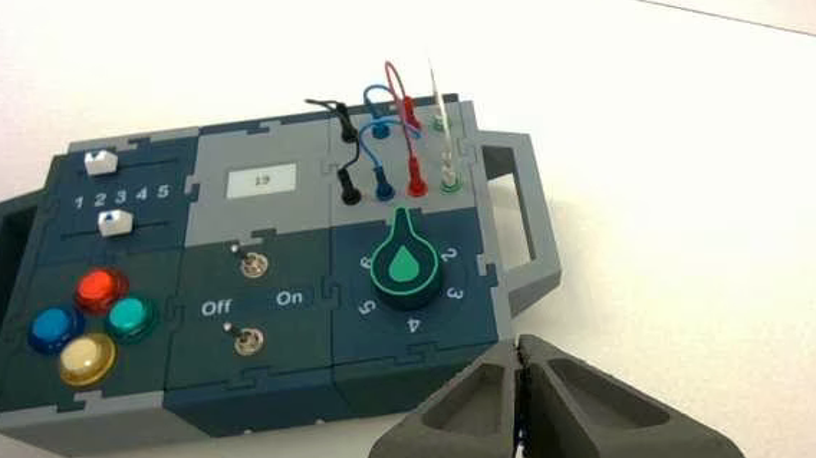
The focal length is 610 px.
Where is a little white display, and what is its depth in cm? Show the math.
Pixel: (260, 180)
Edge pixels: (227, 185), (296, 176)
Span in the image = √((296 − 227)² + (185 − 176)²) = 70 px
Actual span ≈ 4.9 cm
Depth = focal length × actual span / span in the image = 610 × 4.9 / 70 = 42.7 cm
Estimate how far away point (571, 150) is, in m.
0.53
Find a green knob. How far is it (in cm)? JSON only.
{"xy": [405, 272], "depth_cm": 36.7}
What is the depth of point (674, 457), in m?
0.08
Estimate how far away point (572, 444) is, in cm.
9.3
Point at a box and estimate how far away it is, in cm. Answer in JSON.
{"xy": [94, 432], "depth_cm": 37.5}
